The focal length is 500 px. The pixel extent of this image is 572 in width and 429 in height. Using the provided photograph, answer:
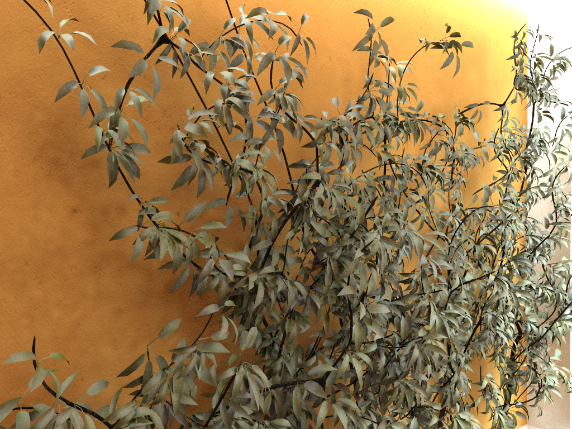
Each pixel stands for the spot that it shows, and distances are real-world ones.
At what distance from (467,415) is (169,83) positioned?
1.62 m

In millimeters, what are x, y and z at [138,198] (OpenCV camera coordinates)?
(-415, -45, 1391)

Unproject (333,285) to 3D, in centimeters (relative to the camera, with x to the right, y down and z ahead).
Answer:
(15, 23, 160)

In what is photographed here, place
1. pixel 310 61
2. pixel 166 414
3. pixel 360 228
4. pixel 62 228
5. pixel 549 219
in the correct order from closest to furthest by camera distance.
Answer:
pixel 166 414 < pixel 62 228 < pixel 360 228 < pixel 310 61 < pixel 549 219

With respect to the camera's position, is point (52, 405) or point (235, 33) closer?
point (52, 405)

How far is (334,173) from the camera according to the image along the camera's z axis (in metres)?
1.72

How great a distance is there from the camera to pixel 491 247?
203 cm

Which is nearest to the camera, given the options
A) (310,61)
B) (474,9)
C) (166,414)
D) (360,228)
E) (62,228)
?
(166,414)

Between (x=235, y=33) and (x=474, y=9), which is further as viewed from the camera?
(x=474, y=9)

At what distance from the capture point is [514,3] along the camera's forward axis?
9.57 feet

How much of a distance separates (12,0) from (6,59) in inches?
6.2

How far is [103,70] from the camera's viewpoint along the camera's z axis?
4.27ft

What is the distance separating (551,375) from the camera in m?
2.44

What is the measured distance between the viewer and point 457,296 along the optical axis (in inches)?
72.2

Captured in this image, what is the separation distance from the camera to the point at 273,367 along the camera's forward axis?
1527 mm

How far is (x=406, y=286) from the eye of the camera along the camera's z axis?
2322 millimetres

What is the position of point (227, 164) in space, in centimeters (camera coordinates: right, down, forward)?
(-16, -13, 133)

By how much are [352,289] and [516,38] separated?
1.81 metres

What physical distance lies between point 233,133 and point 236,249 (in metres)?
0.40

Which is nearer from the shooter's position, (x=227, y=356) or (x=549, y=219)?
(x=227, y=356)

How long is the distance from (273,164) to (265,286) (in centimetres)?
58

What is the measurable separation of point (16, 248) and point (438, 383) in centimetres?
168

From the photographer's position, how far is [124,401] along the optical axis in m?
1.49
